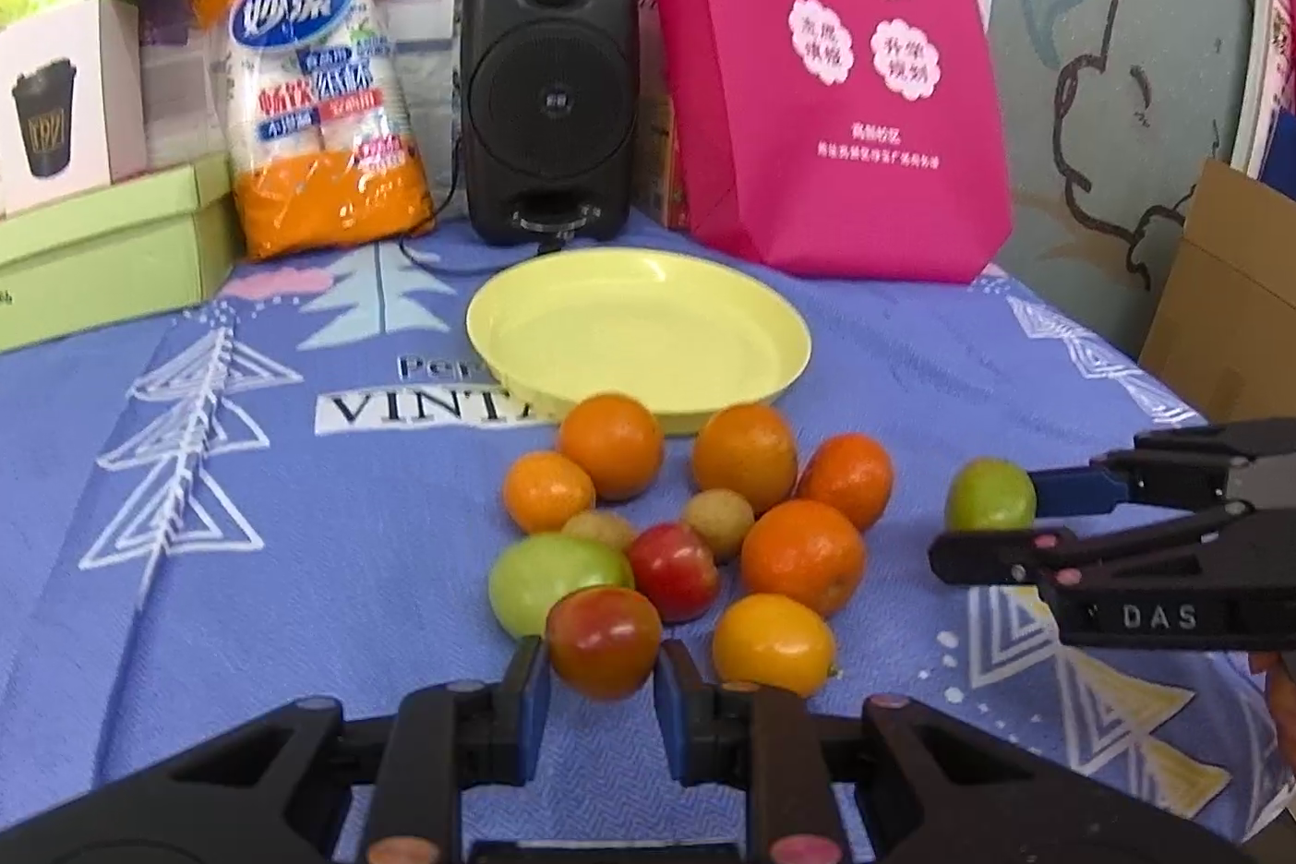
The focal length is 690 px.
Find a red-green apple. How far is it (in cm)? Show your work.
Position in the image: (603, 642)
Edges: (603, 586), (603, 701)
Size in the image = 701 - 586 = 115 px
Actual size: about 2.6 cm
Distance from the camera = focal length * actual size / size in the image = 690 * 2.6 / 115 = 15.6 cm
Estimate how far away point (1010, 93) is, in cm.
63.5
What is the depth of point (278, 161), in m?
0.412
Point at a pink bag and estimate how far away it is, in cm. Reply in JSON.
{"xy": [843, 71], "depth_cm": 43.5}
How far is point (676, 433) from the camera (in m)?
0.304
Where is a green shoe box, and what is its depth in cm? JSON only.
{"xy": [58, 267], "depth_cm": 33.2}
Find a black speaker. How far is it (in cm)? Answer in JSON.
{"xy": [548, 91], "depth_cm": 41.9}
